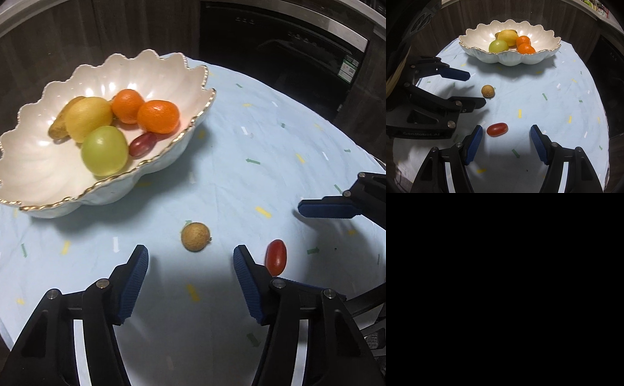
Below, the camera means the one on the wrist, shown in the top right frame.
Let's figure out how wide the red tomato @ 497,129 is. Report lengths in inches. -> roughly 0.7 in
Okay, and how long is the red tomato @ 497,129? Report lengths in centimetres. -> Estimated 3.1 cm.
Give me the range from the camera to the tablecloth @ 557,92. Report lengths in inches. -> It's 6.5 in away.
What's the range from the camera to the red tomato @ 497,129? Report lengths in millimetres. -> About 122 mm from the camera.
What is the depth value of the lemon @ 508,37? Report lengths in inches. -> Depth: 7.9 in.
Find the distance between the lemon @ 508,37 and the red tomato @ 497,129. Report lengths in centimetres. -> roughly 22.6 cm
